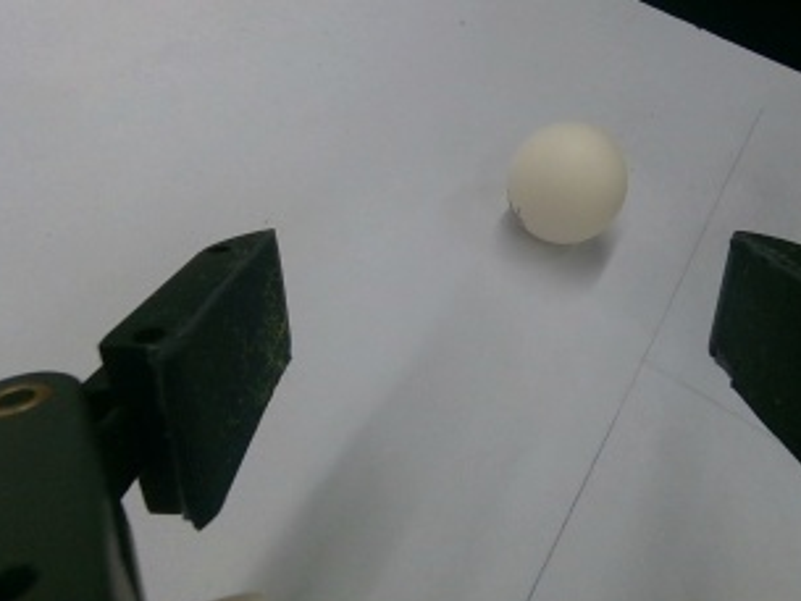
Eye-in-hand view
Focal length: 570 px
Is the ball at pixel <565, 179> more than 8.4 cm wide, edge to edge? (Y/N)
N

